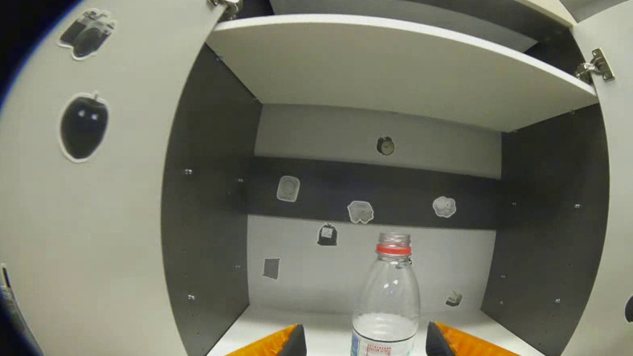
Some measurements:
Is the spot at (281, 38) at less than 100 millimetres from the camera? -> no
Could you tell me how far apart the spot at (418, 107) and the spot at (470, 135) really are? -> approx. 139 millimetres
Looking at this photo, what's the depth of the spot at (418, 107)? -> approx. 405 millimetres
